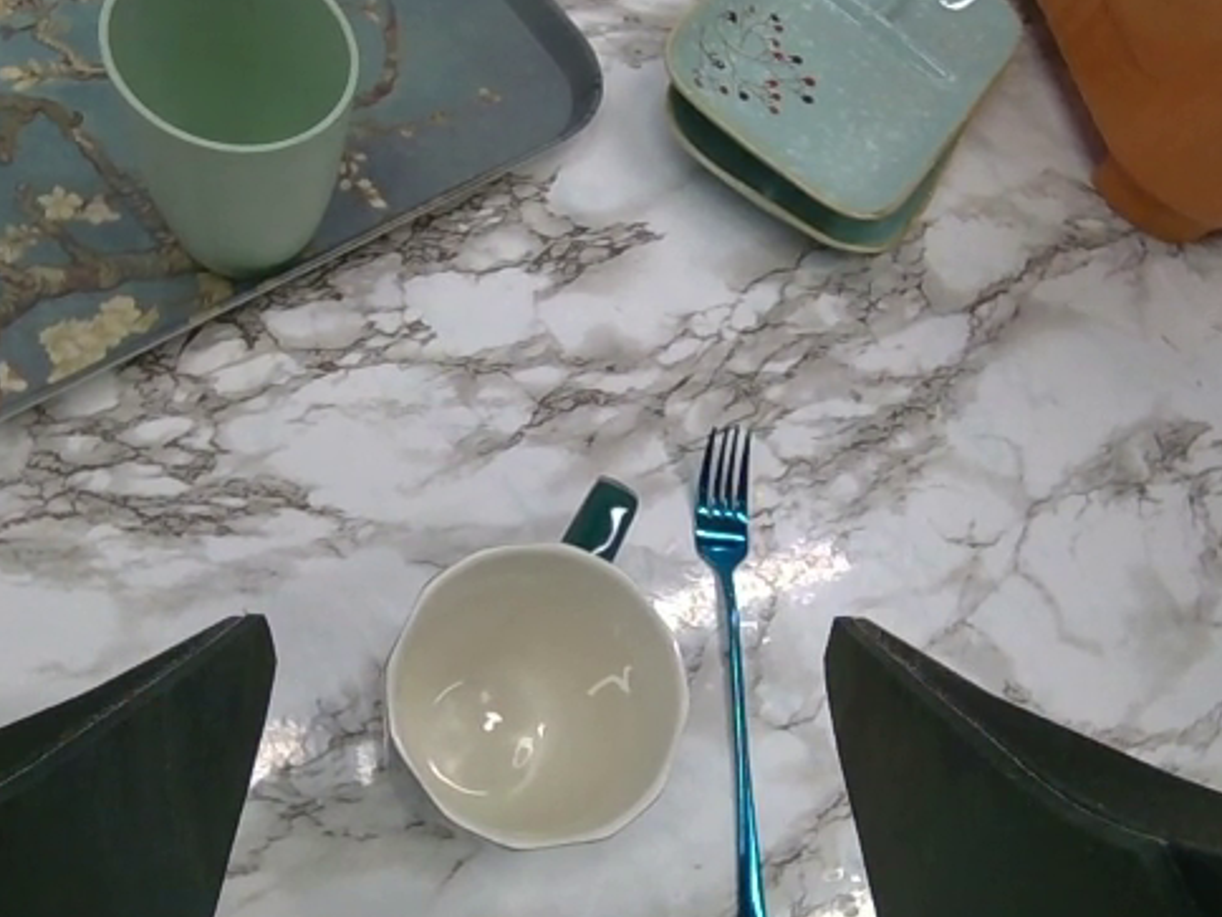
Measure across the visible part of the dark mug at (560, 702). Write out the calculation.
True size ≈ 8.3 cm
Edges: (475, 555), (629, 822)
Apparent size = √((629 - 475)² + (822 - 555)²) = 308 px
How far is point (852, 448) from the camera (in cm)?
45.4
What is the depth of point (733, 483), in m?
0.426
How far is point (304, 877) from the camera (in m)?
0.339
